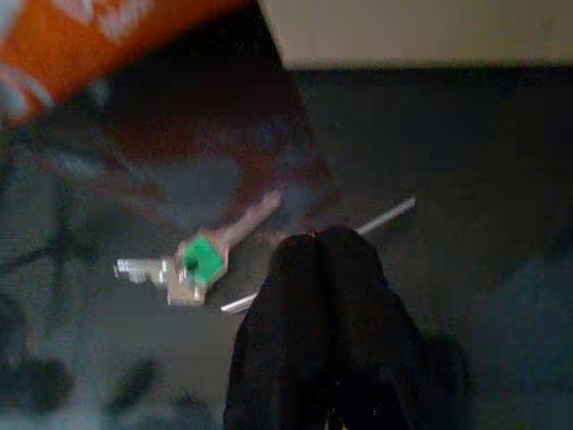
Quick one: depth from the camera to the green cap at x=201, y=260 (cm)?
About 14.3 cm.

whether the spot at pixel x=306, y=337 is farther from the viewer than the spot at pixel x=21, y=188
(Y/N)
N.

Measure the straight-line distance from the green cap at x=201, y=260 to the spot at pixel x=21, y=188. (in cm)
About 12.8 cm.

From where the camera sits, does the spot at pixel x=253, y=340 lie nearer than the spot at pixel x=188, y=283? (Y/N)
Y.

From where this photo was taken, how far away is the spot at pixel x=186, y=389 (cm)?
About 12.8 cm.

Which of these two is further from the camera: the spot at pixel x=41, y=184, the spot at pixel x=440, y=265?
The spot at pixel x=41, y=184.

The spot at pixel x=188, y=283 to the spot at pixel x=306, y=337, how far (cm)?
About 9.2 cm.

